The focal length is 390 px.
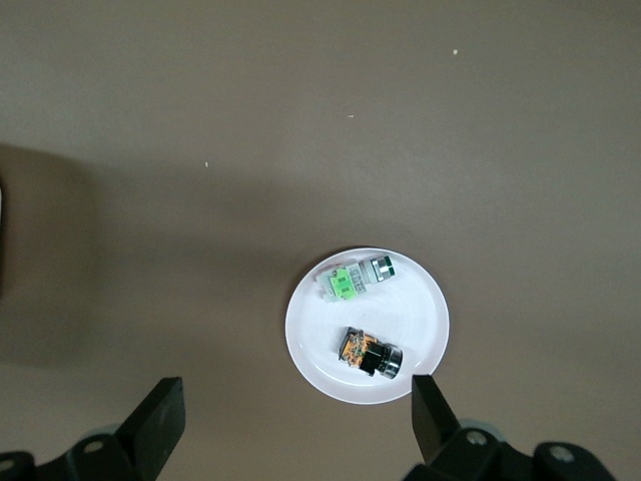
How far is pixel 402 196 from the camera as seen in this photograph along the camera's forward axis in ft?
1.405

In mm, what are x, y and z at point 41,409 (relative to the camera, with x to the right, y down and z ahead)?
(-346, 206, 473)

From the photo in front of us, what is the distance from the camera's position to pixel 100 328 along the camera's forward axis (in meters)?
0.456

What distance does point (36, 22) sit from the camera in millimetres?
408

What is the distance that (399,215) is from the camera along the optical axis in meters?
0.431

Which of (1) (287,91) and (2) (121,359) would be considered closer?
(1) (287,91)

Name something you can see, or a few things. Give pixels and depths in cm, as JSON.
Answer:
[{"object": "switch", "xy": [368, 352], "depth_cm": 42.1}, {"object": "plate", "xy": [310, 336], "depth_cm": 44.5}]

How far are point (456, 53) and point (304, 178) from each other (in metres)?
0.207

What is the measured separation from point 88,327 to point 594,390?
0.607 meters

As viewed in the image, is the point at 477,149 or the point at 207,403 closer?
the point at 477,149

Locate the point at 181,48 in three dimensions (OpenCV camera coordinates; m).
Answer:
(-0.150, -0.206, 0.409)

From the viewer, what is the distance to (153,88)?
416 mm

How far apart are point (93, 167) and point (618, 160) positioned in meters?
0.578

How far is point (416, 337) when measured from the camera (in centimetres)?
44.2

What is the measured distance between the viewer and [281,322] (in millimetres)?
452

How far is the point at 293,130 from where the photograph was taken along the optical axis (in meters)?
0.420

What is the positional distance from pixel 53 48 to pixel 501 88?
0.481 m
